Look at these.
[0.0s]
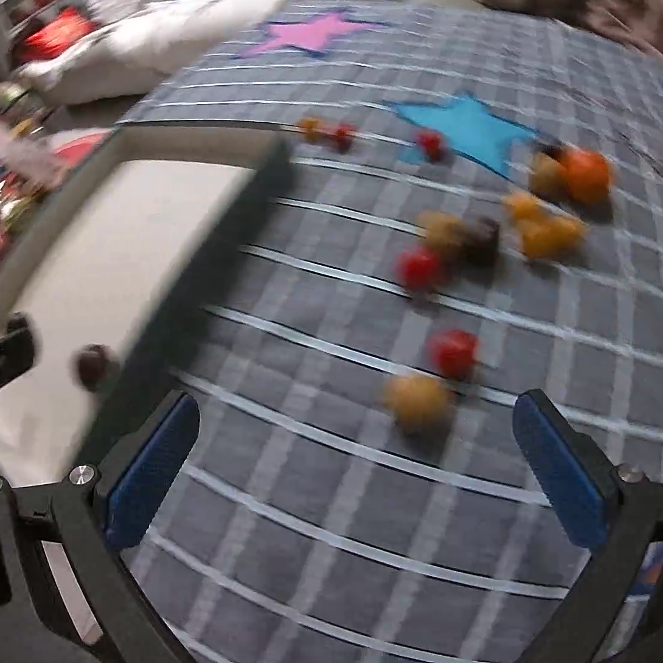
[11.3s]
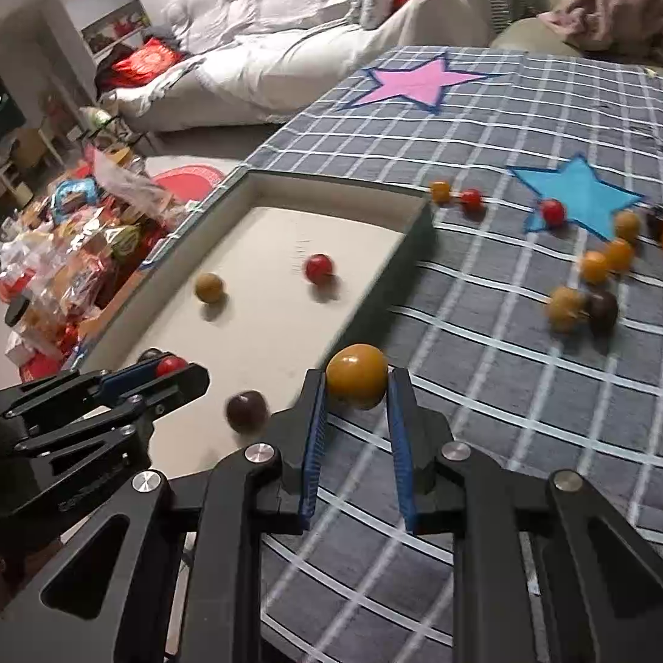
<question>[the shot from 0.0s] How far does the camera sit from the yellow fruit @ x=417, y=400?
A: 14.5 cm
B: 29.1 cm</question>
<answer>A</answer>
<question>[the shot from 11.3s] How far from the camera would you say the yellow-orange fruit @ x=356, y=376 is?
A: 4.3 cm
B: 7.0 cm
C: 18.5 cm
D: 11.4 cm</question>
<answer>D</answer>
